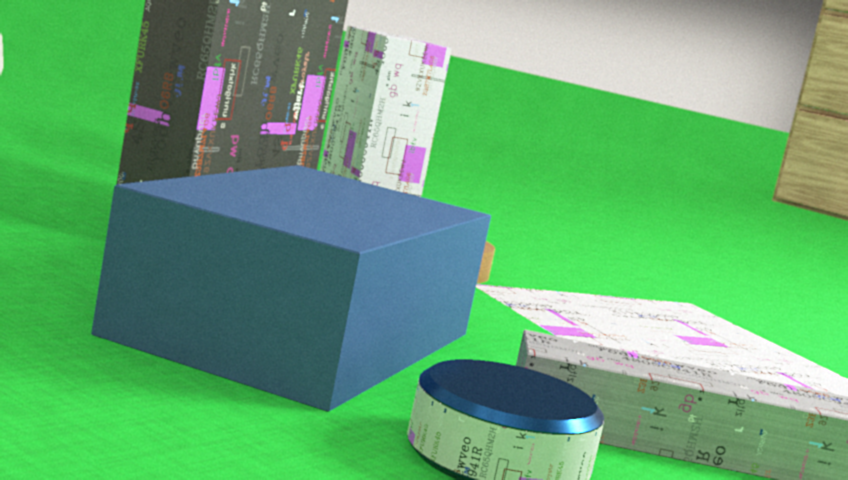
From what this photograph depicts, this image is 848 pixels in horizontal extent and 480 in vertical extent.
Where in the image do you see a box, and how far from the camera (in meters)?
(385, 109), 0.983 meters

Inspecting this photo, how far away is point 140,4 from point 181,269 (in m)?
4.313

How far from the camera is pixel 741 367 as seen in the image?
0.826m

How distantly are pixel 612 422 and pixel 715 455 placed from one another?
5.4 cm

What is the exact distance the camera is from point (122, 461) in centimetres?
47.0

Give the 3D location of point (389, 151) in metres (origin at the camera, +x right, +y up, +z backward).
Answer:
(-0.028, 0.072, -0.993)

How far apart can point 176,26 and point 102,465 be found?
1.322 feet

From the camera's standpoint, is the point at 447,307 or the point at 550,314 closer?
the point at 447,307

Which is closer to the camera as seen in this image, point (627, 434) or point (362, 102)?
point (627, 434)

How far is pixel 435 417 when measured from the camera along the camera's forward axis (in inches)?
20.59

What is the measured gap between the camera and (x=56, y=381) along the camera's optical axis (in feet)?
1.770

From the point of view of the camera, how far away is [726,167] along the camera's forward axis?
256.6 centimetres

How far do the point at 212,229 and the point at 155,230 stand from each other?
32mm

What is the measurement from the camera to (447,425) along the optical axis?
518mm

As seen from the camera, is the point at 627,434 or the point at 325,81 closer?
the point at 627,434

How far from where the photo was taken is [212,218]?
58.1 centimetres

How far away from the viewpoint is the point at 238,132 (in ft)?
2.744

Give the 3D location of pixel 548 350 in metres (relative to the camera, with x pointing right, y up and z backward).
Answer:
(0.063, -0.056, -0.612)
